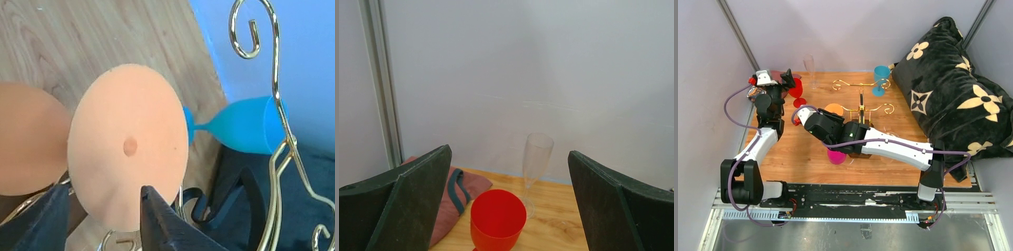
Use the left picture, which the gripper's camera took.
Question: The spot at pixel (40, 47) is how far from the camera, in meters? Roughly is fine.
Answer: The distance from the camera to the spot at pixel (40, 47) is 0.44 meters.

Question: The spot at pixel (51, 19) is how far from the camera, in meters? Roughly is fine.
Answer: The distance from the camera to the spot at pixel (51, 19) is 0.45 meters.

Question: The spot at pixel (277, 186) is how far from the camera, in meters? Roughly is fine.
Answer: The distance from the camera to the spot at pixel (277, 186) is 0.28 meters.

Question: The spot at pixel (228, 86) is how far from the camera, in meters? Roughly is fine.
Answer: The distance from the camera to the spot at pixel (228, 86) is 0.76 meters.

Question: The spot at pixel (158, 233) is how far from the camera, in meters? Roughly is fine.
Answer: The distance from the camera to the spot at pixel (158, 233) is 0.09 meters.

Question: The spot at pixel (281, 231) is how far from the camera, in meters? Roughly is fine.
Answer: The distance from the camera to the spot at pixel (281, 231) is 0.55 meters.

